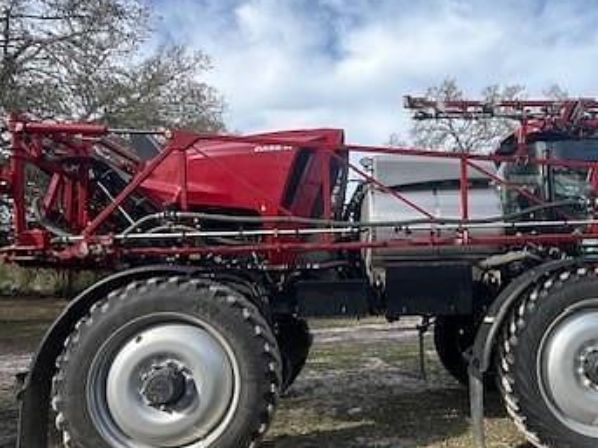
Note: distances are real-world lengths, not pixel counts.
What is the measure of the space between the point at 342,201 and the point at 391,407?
6.72ft

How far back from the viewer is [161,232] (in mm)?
4770

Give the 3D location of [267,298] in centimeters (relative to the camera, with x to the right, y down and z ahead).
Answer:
(-22, 57, 489)

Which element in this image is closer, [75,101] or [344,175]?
[344,175]

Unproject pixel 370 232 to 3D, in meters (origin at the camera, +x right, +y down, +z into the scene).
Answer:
(0.57, 0.07, 4.97)

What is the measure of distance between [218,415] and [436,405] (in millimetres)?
2530

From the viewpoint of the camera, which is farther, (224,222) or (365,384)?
(365,384)

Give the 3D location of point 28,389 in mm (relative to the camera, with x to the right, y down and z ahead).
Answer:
(-1671, 1046, 4285)

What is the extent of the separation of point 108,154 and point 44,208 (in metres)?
0.62

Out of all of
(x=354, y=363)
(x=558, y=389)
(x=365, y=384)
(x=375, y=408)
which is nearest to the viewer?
(x=558, y=389)

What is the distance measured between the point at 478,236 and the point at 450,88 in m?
32.7

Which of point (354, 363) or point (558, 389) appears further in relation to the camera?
point (354, 363)

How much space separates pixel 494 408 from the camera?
225 inches

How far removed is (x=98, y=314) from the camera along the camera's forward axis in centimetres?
428

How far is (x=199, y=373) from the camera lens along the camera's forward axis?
13.6 ft

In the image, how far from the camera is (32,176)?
21.2ft

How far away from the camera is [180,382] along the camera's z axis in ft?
13.5

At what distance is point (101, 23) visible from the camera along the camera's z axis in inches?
613

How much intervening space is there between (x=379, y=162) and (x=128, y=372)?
7.97 ft

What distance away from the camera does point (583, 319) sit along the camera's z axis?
165 inches

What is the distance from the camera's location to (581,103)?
5147mm

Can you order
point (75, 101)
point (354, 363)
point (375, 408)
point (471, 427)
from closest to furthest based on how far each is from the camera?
point (471, 427)
point (375, 408)
point (354, 363)
point (75, 101)

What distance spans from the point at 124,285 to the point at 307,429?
1924mm
